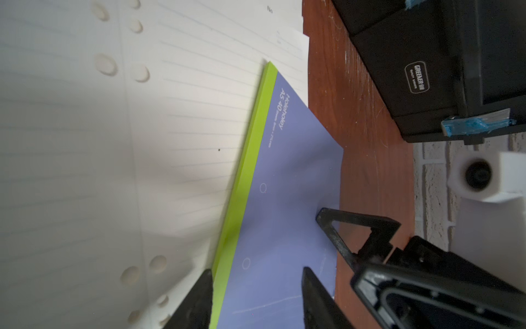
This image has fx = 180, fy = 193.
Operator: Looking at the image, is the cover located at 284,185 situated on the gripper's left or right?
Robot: Right.
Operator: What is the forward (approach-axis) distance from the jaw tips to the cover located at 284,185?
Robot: Approx. 2.8 inches.
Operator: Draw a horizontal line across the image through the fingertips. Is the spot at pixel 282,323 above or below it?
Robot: Below.
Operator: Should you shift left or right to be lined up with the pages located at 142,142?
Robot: Left.
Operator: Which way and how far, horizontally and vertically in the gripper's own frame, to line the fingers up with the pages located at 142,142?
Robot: 2.3 inches to the left, 2.3 inches up.
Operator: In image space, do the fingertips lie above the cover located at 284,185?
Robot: No.
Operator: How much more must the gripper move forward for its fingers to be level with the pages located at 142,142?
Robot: Approx. 1.0 inches.
